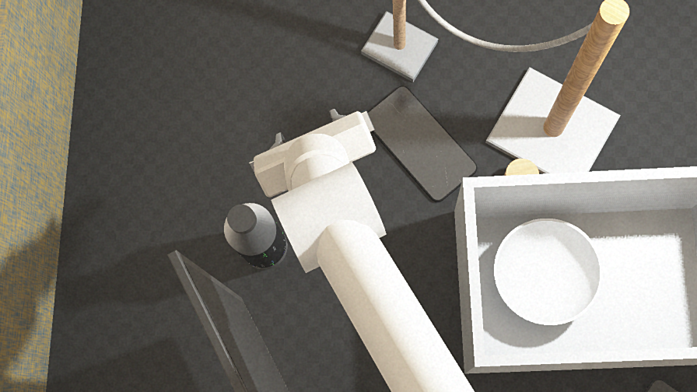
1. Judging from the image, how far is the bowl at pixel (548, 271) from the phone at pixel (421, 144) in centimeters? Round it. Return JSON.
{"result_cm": 22}
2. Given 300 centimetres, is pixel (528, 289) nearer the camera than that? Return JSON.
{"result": true}
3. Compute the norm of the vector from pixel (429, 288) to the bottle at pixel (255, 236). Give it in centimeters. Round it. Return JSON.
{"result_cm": 25}
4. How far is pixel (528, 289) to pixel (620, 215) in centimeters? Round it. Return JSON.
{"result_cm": 15}
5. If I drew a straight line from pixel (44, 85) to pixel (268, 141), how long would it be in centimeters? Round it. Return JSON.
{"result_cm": 28}
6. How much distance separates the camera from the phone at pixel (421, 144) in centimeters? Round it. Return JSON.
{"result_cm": 119}
